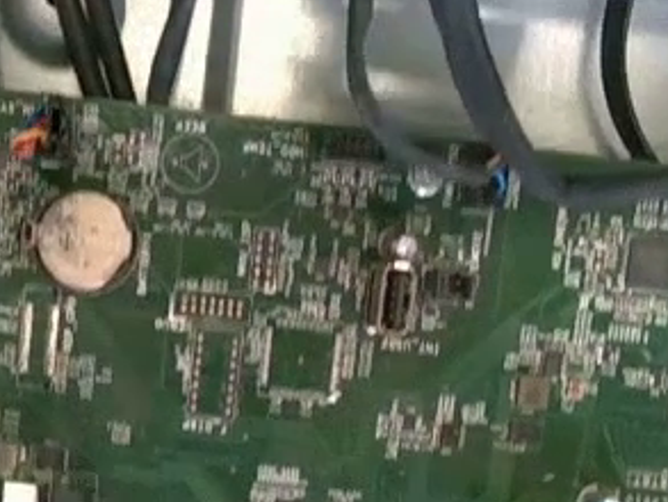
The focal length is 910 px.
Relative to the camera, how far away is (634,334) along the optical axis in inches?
8.26

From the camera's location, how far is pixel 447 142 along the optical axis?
20.5 centimetres

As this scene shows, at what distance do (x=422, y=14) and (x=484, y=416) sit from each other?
93 millimetres

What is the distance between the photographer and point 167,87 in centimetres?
20.9

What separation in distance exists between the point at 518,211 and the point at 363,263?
36 millimetres

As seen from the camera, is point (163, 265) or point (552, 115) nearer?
point (163, 265)

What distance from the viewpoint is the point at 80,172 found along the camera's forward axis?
194 millimetres

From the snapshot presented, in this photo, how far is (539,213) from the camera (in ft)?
0.682

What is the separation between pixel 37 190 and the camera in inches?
7.59

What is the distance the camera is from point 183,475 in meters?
0.195

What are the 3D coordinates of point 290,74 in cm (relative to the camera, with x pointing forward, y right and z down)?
(21.6, -1.1, -4.0)

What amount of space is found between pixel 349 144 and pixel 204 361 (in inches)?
2.24

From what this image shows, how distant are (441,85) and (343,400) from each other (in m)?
0.077

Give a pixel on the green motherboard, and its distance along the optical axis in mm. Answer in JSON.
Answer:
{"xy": [406, 416], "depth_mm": 202}

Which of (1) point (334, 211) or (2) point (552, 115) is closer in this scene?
(1) point (334, 211)

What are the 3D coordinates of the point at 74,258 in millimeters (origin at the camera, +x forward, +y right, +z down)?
(187, -55, 1)

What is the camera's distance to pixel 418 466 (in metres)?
0.202
